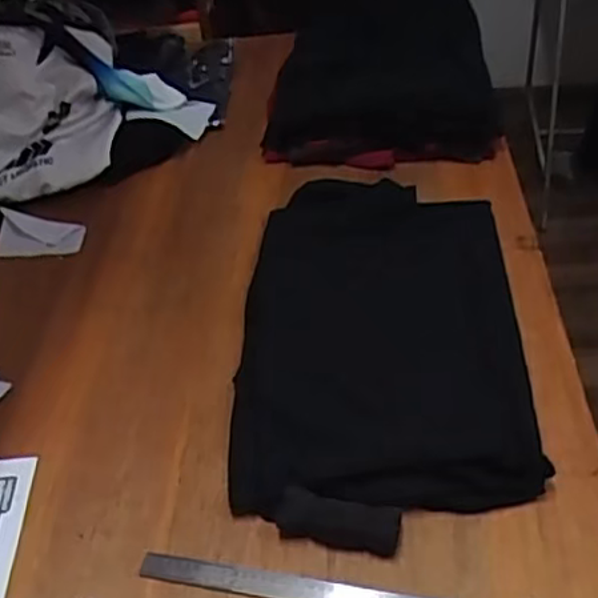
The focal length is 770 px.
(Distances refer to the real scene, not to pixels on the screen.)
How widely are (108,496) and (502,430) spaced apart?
44.4cm

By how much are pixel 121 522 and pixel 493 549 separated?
39.4 cm

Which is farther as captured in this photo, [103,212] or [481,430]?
[103,212]

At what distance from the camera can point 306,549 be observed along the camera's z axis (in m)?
0.783

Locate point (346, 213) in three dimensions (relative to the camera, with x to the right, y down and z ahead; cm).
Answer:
(7.4, -13.2, 119.7)

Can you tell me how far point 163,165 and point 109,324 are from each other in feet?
1.231

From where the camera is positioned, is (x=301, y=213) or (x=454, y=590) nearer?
(x=454, y=590)

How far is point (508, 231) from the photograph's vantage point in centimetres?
113.9

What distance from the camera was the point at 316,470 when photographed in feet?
2.670

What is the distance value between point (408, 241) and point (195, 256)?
1.078 feet

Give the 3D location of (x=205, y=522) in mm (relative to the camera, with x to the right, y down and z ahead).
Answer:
(-100, 240, 815)

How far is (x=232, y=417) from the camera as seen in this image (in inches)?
36.64

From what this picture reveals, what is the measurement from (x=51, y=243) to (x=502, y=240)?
2.268ft

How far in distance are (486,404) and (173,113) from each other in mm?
804

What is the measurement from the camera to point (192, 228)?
1.210 metres

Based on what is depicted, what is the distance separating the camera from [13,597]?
776mm

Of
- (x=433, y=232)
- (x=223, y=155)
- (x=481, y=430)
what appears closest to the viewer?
(x=481, y=430)

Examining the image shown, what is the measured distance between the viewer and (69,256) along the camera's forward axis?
1.196m

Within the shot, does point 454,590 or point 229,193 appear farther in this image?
point 229,193

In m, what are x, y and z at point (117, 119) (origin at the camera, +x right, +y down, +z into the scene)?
(-0.321, -0.318, 1.364)

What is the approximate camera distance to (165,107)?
4.516 ft

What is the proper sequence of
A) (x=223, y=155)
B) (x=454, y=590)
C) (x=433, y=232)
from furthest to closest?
1. (x=223, y=155)
2. (x=433, y=232)
3. (x=454, y=590)

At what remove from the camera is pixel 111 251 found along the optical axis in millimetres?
1199
